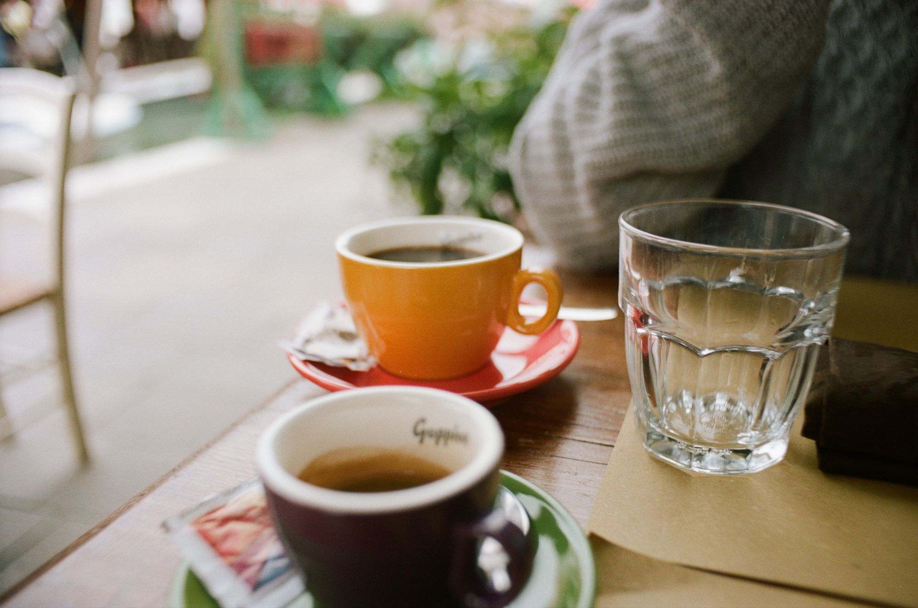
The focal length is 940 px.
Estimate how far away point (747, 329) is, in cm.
36.6
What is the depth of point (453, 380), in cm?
44.0
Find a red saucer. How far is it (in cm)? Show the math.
Location: (480, 384)
Edges: (304, 376), (573, 354)
Apparent size = sqrt((573 - 304)^2 + (376 - 354)^2) = 270 px
Real size: about 12.7 cm
Depth = focal length * real size / apparent size = 940 * 12.7 / 270 = 44.2 cm
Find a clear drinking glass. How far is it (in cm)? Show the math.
Location: (723, 324)
Edges: (705, 471), (741, 201)
Apparent size = sqrt((741 - 705)^2 + (471 - 201)^2) = 272 px
Real size: about 10.8 cm
Depth = focal length * real size / apparent size = 940 * 10.8 / 272 = 37.3 cm
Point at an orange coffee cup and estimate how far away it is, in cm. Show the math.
Location: (438, 292)
Edges: (344, 289), (561, 296)
Apparent size = sqrt((561 - 344)^2 + (296 - 289)^2) = 217 px
Real size: about 9.9 cm
Depth = focal length * real size / apparent size = 940 * 9.9 / 217 = 42.9 cm
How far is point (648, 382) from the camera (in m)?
0.388
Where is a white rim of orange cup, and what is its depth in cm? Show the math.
Location: (428, 221)
Edges: (335, 243), (522, 235)
Apparent size = sqrt((522 - 335)^2 + (243 - 235)^2) = 187 px
Real size: about 9.1 cm
Depth = focal length * real size / apparent size = 940 * 9.1 / 187 = 45.7 cm
